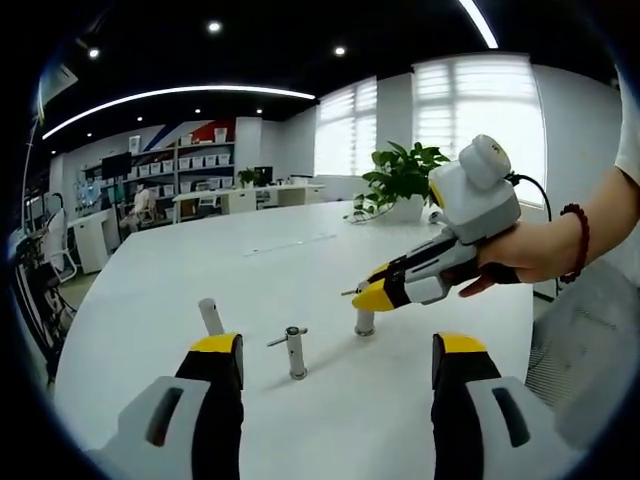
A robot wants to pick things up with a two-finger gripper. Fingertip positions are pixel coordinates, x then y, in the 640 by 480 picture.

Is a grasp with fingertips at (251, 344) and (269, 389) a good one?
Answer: No

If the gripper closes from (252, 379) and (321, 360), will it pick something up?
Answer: No

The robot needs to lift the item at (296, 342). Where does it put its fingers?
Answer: [[259, 365], [323, 347]]

